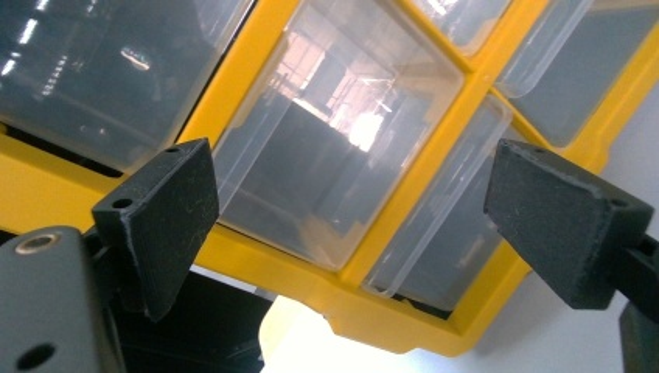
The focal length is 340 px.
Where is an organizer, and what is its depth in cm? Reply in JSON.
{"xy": [314, 156], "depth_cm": 14.7}
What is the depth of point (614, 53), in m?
0.193
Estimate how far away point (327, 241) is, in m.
0.160
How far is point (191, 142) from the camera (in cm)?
9.2
